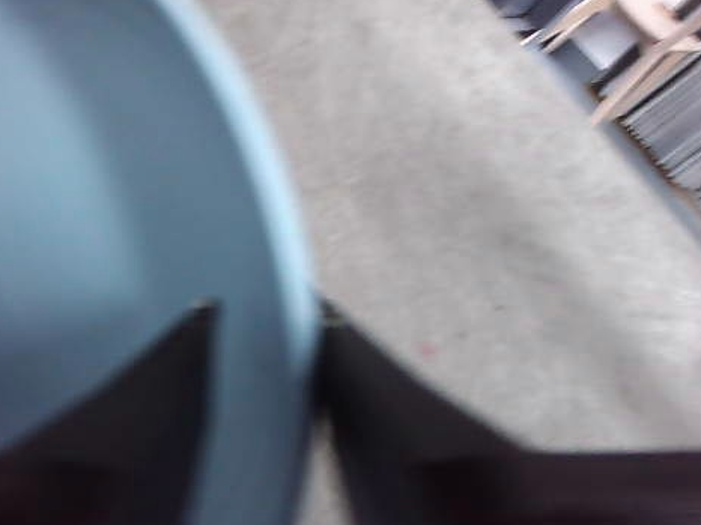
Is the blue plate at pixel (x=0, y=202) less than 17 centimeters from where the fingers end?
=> yes
